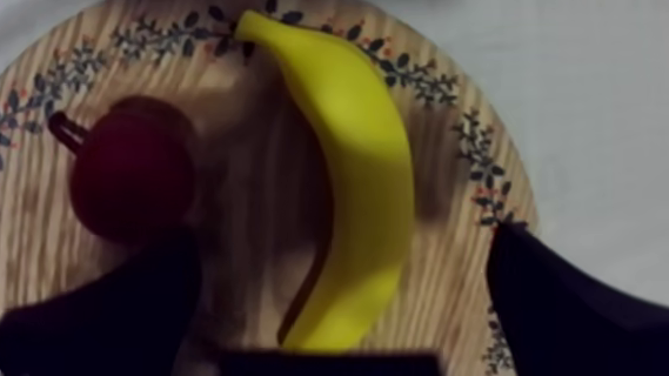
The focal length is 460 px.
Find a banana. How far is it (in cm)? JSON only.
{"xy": [334, 81], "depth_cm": 15.9}
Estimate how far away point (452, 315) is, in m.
0.218
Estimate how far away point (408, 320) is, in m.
0.214
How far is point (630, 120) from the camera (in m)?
0.253
